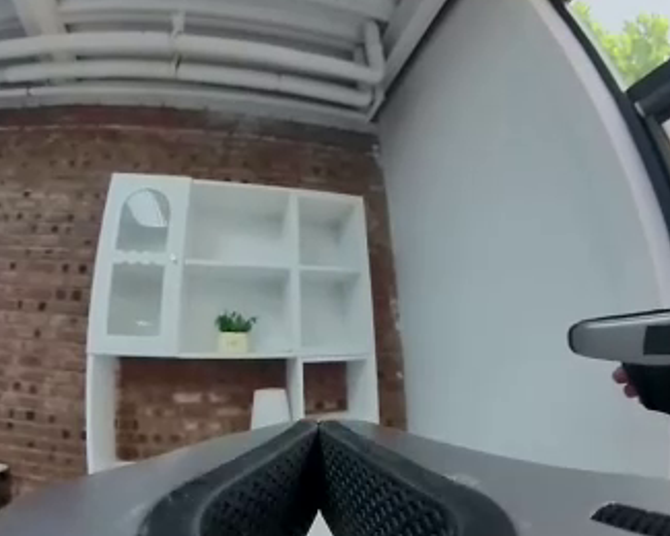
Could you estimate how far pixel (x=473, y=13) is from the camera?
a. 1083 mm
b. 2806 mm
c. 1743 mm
a. 1083 mm

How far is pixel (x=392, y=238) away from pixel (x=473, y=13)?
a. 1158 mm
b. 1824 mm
a. 1158 mm

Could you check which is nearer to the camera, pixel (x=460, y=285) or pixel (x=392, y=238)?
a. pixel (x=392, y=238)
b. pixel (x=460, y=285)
b. pixel (x=460, y=285)

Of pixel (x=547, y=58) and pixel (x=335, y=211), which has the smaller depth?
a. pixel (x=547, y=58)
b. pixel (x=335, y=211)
a. pixel (x=547, y=58)

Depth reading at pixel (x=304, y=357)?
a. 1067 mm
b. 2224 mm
a. 1067 mm

